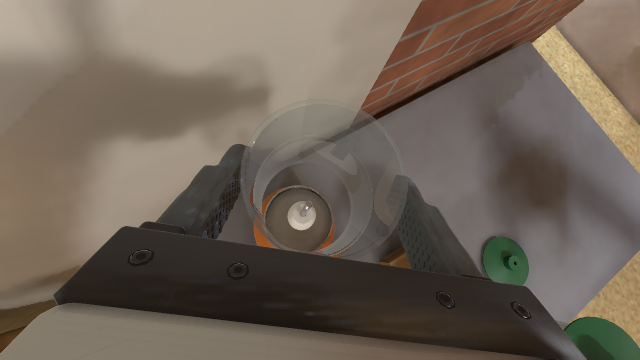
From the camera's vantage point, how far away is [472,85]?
693 millimetres

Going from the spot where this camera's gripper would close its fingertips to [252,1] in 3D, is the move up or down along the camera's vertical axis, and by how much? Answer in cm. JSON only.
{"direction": "up", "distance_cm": 12.9}

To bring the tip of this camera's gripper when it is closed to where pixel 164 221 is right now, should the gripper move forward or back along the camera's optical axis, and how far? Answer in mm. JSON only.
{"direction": "back", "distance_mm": 71}

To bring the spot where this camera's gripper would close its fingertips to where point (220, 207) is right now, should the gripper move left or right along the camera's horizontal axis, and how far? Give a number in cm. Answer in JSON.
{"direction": "left", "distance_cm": 4.1}

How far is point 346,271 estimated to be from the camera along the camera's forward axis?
0.06 metres

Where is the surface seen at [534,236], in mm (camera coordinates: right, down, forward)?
(512, 135, 604)

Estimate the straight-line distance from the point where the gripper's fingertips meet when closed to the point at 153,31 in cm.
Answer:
14.8

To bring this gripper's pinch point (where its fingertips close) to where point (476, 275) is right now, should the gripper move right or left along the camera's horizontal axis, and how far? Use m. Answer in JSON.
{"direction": "right", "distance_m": 0.055}

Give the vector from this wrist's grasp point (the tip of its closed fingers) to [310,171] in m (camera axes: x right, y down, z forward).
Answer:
(-0.022, -0.016, 0.411)

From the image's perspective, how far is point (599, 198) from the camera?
25.99 inches

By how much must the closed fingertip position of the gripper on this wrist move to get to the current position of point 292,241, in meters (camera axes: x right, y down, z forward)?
(-0.039, 0.086, 0.190)

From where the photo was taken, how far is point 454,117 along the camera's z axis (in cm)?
65.8

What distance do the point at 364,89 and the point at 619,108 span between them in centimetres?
241.1

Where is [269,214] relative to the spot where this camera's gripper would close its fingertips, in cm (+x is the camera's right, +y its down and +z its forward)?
(-7.1, 5.0, 19.5)

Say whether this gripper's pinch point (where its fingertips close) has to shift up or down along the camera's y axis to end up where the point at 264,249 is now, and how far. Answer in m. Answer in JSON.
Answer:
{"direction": "down", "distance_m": 0.021}

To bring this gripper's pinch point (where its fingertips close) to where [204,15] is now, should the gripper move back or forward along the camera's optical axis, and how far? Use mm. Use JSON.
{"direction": "forward", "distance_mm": 25}

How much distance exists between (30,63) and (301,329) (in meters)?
0.21

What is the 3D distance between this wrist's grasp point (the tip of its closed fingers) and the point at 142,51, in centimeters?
15.3

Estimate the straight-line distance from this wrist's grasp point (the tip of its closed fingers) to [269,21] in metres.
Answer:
0.15

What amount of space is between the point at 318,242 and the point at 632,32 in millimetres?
2522
